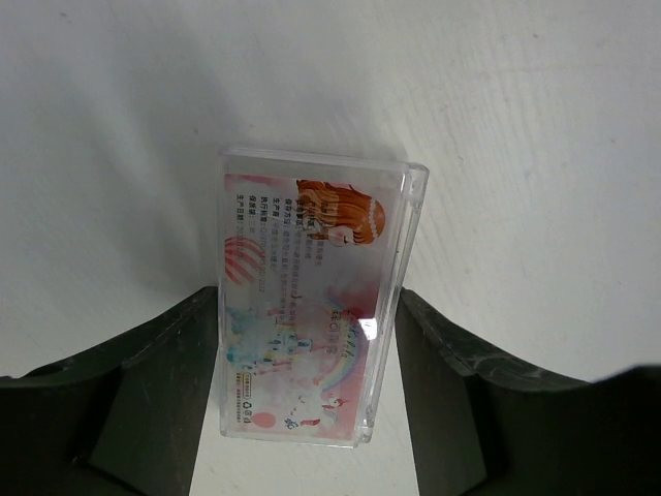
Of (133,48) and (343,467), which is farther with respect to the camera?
(343,467)

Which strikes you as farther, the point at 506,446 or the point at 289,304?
the point at 289,304

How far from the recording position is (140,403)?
0.08 meters

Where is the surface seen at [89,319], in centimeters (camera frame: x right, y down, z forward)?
(-8.8, 2.6, 15.2)

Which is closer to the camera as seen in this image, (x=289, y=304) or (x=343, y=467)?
(x=289, y=304)

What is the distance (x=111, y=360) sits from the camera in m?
0.08

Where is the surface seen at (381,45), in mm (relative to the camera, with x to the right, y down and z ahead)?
(18, -61, 120)

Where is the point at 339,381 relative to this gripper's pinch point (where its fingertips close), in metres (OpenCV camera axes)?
(0.012, 0.032, 0.002)

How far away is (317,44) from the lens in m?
0.12

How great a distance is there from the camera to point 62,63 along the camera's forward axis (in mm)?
115

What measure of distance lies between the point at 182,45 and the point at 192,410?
4.10 inches

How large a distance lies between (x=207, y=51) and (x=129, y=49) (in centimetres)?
2.2

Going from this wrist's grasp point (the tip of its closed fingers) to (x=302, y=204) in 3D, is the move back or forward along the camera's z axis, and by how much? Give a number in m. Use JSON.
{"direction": "back", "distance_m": 0.026}

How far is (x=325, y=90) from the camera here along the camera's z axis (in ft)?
0.41

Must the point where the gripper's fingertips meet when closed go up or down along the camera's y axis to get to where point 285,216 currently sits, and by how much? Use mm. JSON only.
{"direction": "up", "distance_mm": 28}

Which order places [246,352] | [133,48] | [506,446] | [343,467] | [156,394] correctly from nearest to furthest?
[506,446], [156,394], [133,48], [246,352], [343,467]

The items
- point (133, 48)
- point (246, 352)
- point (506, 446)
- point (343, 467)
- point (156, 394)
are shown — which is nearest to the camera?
point (506, 446)

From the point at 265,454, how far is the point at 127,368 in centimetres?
13.8

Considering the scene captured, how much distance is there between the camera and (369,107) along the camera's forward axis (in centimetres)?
12.8

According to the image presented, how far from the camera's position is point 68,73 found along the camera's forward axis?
4.58 inches

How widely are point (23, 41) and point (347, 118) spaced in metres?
0.09

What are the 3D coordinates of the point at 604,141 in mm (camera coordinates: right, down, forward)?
(98, -39, 139)

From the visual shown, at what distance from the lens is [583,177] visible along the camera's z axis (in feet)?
0.47

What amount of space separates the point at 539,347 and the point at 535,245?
0.05m

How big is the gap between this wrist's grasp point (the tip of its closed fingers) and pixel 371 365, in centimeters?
3.4

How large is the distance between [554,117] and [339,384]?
0.393 feet

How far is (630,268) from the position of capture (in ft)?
0.54
